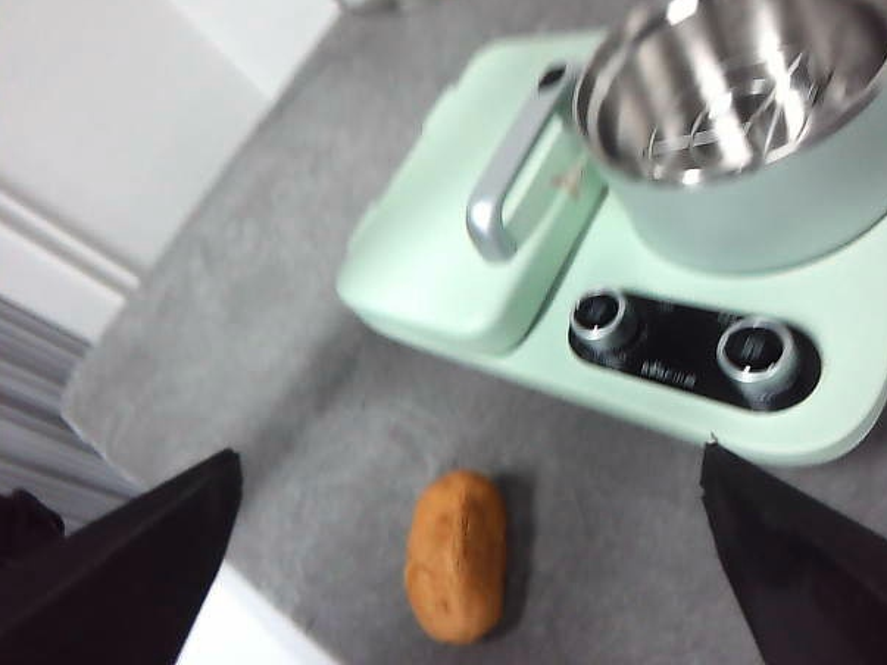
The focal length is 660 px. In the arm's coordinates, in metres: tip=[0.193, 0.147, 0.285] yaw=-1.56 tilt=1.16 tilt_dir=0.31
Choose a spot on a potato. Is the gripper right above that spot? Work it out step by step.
Potato: pixel (453, 575)
Where the gripper would land: below the picture
Offset right in the picture ≈ -0.146 m
Offset up in the picture ≈ 0.064 m
Picture right, in the arm's axes = (cos(yaw), sin(yaw)) = (cos(-1.56), sin(-1.56)) = (0.011, -1.000)
Picture up, in the arm's axes = (-sin(yaw), cos(yaw)) = (1.000, 0.011)
Move = offset right × picture right + offset up × picture up = -0.146 × (0.011, -1.000) + 0.064 × (1.000, 0.011) = (0.062, 0.147) m
Goal = tip + move = (0.193, 0.147) + (0.062, 0.147) = (0.255, 0.294) m
Distance to move = √(0.062² + 0.147²) = 0.160 m
Lined up (within 0.02 m)? 0.160 ≥ 0.02, so no
